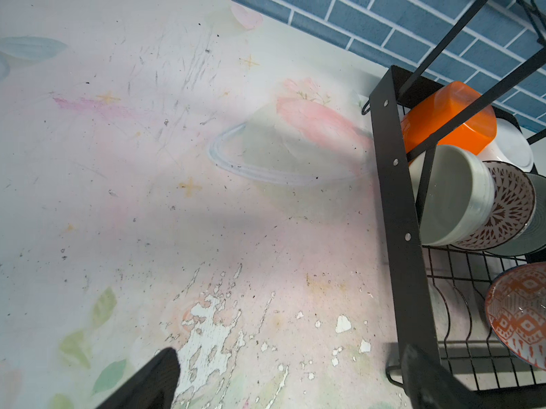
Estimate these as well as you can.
### With depth held fixed, what translation aligns the gripper with the white bowl at x=462, y=186? (Unit: m) Format: JSON Use signs: + is right and down.
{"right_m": 0.180, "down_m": -0.008}

### Report fingertip-to-dish rack at x=441, y=278 range. (Unit: m) Format: JSON
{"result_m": 0.324}

